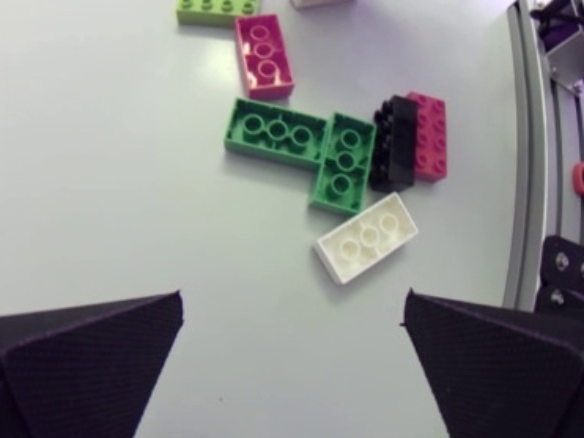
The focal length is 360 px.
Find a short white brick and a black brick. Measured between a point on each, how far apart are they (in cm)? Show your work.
Short white brick: pixel (365, 237), depth ≈ 22.6 cm
Black brick: pixel (394, 142), depth ≈ 22.6 cm
Gap in the image plane ≈ 6.5 cm
Depth gap = 22.6 - 22.6 = 0.0 cm
Straight-line distance = √(gap in the image plane² + depth gap²) = √(6.5² + 0.0²) = 6.5 cm
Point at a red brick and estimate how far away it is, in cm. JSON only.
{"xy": [428, 134], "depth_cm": 24.5}
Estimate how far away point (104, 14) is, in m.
0.24
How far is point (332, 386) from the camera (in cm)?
22.6
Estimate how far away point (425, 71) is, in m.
0.28
